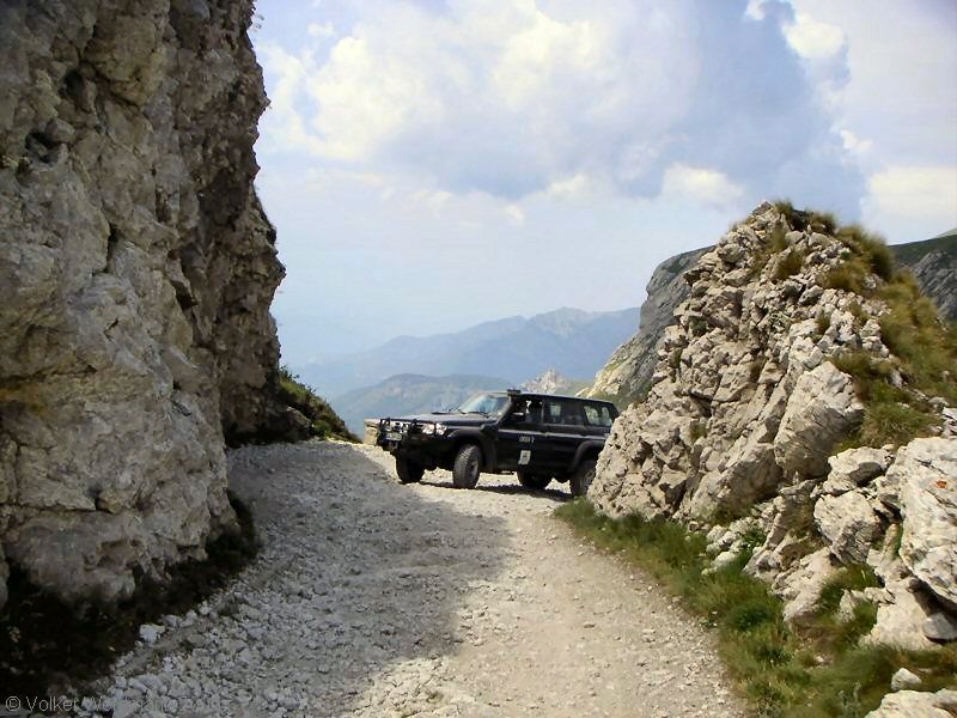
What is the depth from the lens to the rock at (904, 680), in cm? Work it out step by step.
Edges: (890, 680), (922, 680)
Physical size across the view ≈ 15.6 cm
Size in pixels = 922 − 890 = 32 px
Focal length ≈ 1050 px
Distance from the camera = focal length × physical size ÷ size in pixels = 1050 × 15.6 ÷ 32 = 511.9 cm
